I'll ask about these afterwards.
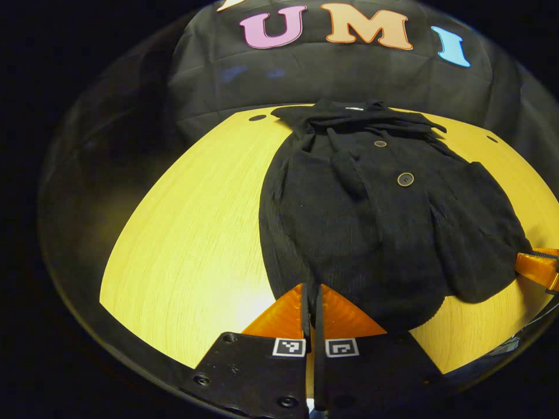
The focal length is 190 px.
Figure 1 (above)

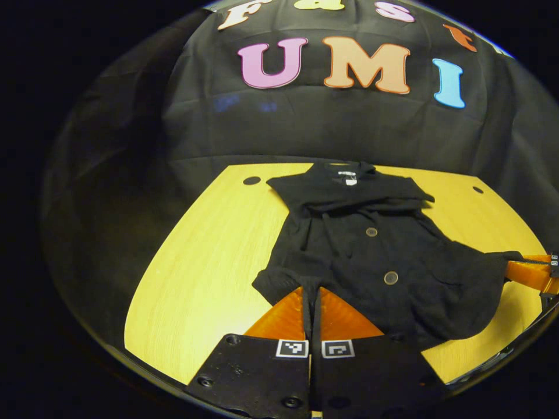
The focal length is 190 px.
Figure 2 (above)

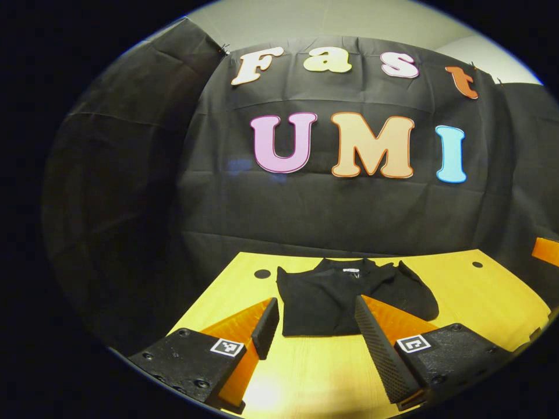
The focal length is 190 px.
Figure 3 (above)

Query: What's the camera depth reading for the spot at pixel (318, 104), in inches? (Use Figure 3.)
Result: 26.5 inches
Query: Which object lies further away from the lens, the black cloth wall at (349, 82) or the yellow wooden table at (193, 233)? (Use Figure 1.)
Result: the black cloth wall
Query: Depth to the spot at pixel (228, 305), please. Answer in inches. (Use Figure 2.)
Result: 8.5 inches
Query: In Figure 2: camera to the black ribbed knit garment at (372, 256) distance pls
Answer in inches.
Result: 9.5 inches
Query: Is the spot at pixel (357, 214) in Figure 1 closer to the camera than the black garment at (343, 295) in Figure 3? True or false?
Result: true
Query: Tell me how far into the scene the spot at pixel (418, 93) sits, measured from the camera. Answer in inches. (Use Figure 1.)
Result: 17.1 inches
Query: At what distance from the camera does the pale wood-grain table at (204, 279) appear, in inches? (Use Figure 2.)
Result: 10.1 inches
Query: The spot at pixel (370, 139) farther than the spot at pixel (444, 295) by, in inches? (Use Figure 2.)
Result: 19.4 inches
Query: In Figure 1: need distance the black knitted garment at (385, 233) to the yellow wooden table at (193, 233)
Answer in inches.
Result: 7.8 inches
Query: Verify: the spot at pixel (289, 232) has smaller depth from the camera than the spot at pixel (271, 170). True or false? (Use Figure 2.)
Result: true
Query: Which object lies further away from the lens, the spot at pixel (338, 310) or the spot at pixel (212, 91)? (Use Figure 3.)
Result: the spot at pixel (212, 91)
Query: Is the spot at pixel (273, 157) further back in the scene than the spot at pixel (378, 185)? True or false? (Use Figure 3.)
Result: true
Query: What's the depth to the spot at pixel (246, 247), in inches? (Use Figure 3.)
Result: 34.9 inches
